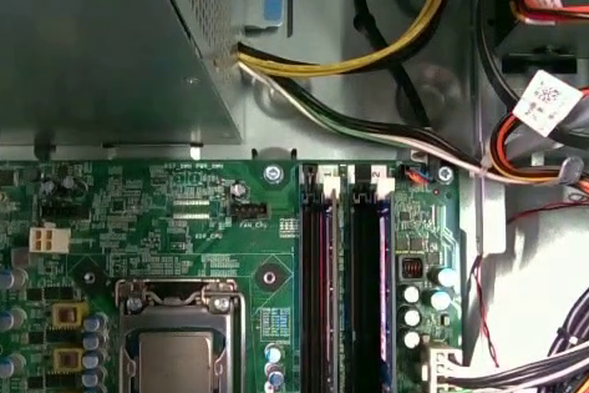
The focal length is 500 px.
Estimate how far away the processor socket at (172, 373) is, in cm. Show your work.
Physical span ≈ 3.0 cm
Edges: (138, 373), (213, 373)
Span in pixels = 213 - 138 = 75 px
Distance from the camera = focal length * physical span / span in pixels = 500 * 3.0 / 75 = 20.0 cm
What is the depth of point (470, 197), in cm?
21.7
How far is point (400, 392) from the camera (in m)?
0.20
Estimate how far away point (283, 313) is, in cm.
20.6
